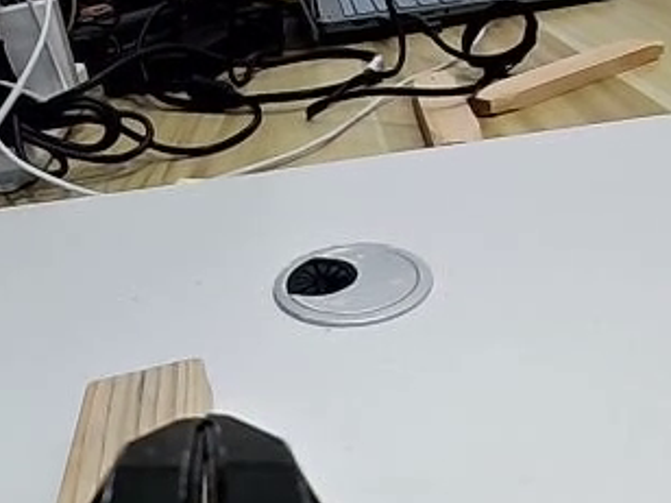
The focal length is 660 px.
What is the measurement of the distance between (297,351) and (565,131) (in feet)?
0.679

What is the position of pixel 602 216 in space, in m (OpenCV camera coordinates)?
(0.100, -0.010, 0.288)

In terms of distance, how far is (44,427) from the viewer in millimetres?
194

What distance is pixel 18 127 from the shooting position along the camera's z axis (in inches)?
15.48

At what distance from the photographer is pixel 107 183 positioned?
414 mm

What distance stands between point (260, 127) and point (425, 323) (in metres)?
0.274

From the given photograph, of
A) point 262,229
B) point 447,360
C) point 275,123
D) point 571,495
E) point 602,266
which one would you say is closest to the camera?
point 571,495

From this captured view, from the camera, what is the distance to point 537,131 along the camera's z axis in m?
0.402

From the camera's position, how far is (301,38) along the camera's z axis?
68.0cm

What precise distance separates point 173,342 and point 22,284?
0.314 feet

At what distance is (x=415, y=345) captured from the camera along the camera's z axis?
22.3 cm

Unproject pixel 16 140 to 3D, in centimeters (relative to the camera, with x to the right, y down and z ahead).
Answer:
(-19.0, -6.8, 39.0)

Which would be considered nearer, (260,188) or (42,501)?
(42,501)

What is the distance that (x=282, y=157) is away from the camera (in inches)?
15.98

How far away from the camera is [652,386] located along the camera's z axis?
198mm

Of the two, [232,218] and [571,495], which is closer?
[571,495]

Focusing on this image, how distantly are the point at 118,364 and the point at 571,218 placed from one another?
7.29 inches

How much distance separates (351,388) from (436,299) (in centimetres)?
5.6

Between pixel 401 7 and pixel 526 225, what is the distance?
0.421 m

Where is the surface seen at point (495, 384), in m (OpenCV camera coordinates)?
(0.046, 0.039, 0.203)

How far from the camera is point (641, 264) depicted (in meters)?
0.256

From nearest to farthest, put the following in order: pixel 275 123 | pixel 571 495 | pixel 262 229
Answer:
pixel 571 495
pixel 262 229
pixel 275 123

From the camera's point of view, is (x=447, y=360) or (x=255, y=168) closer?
(x=447, y=360)
